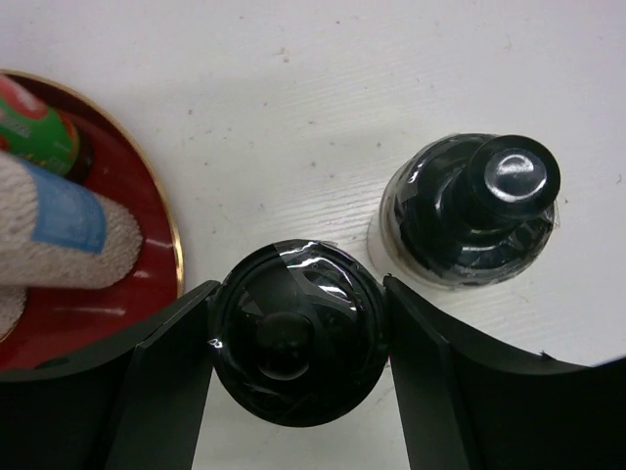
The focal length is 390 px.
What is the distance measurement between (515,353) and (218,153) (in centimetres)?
22.8

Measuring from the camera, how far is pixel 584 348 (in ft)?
0.763

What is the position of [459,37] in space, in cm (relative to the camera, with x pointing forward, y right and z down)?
(26.5, 10.1, -14.0)

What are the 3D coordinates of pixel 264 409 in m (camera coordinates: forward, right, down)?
(0.119, -0.016, 0.053)

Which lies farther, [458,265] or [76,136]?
[76,136]

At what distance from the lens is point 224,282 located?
0.426 feet

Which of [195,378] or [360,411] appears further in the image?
[360,411]

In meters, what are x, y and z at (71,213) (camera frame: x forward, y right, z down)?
(0.182, -0.116, -0.012)

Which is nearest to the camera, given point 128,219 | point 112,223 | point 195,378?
point 195,378

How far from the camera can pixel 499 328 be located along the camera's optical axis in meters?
0.236

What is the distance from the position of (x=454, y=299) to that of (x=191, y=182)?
0.614 ft

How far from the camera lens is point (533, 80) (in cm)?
25.8

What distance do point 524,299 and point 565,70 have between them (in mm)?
158

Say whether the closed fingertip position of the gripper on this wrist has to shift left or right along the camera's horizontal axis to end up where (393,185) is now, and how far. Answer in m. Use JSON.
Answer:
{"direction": "right", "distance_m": 0.036}

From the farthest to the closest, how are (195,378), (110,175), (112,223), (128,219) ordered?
(110,175)
(128,219)
(112,223)
(195,378)

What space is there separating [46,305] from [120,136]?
0.121 meters

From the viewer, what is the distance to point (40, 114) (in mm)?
213

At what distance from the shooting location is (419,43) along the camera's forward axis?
0.266 meters

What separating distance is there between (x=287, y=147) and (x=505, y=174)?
0.175 meters

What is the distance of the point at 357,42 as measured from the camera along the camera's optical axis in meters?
0.269

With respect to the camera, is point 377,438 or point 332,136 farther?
point 332,136

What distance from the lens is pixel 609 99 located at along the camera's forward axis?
253 millimetres

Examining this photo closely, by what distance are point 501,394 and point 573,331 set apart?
0.742 ft

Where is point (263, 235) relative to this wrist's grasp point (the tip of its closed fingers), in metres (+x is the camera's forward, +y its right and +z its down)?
(0.102, -0.028, -0.021)

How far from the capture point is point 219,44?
0.898 feet

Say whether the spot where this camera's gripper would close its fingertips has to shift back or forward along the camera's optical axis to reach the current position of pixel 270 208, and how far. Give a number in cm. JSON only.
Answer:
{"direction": "forward", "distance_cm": 10.4}

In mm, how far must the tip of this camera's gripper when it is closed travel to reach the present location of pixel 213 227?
124
